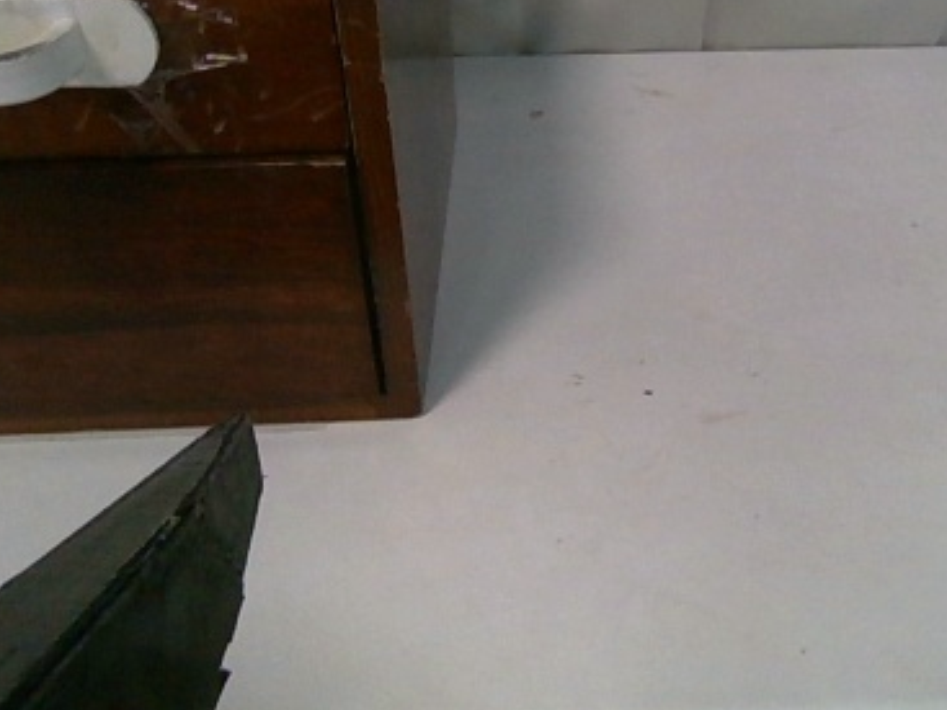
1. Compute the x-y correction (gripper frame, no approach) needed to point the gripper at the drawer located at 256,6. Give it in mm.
104 mm to the left, then 31 mm down
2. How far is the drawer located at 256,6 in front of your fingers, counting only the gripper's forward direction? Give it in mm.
217 mm
